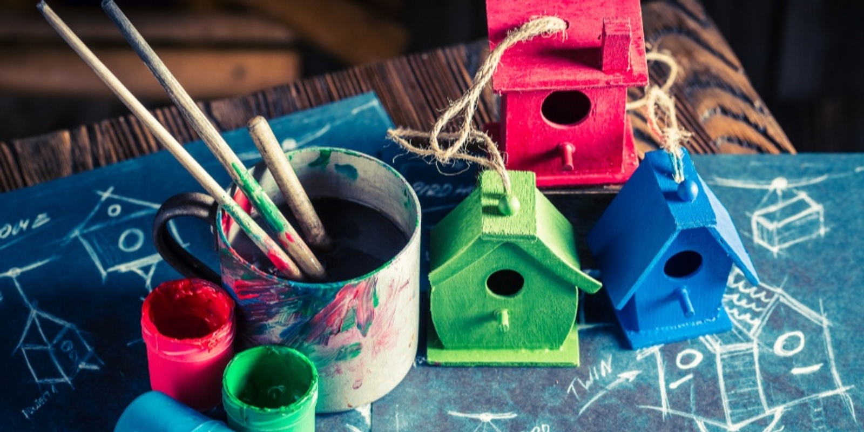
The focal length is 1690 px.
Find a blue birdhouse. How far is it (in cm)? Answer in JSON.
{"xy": [667, 254], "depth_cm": 71.8}
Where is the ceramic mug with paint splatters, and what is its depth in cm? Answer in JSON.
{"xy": [352, 288], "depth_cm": 66.5}
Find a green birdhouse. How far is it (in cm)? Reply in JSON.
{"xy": [505, 280], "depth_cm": 74.3}
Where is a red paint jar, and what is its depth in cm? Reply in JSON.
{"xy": [188, 339], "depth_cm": 67.7}
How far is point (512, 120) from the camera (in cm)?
74.3
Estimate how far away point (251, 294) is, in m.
0.68
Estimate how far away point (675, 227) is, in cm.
69.9
